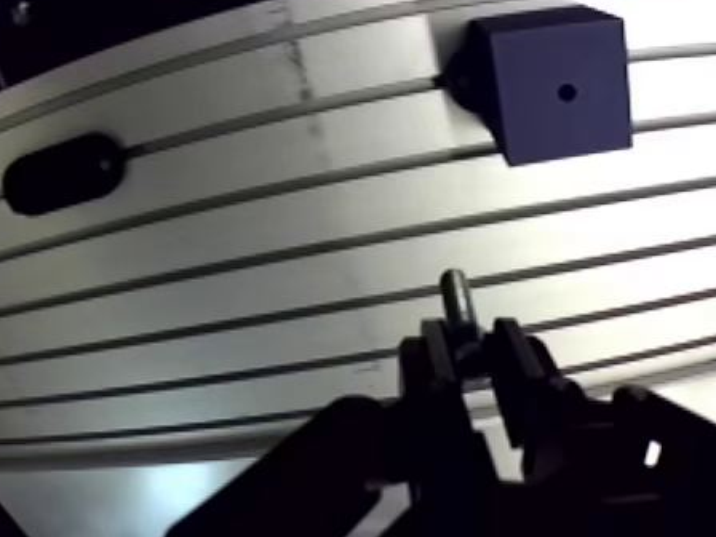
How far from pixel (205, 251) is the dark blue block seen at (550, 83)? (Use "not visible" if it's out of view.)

Estimated: 10.4 in.

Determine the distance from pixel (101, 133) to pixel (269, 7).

Straight line: 5.7 in.

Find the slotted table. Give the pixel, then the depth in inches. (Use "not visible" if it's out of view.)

(246, 248), 17.0 in

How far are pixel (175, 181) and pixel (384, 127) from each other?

Close to 5.8 in.

